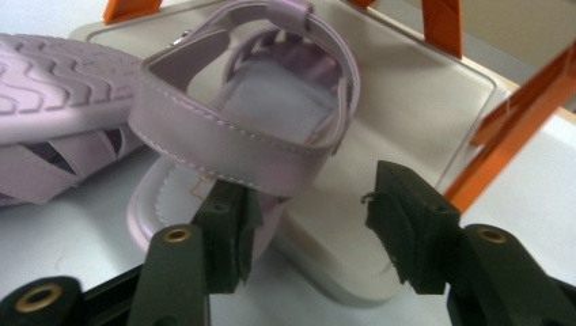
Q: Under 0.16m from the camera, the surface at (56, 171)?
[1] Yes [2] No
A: 1
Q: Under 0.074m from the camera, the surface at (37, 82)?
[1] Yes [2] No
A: 2
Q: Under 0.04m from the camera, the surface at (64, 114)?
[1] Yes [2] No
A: 2
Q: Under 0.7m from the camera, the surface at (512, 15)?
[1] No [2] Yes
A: 1
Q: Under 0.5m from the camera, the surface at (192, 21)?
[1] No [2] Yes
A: 2
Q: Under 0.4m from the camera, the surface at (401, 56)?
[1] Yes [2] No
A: 1
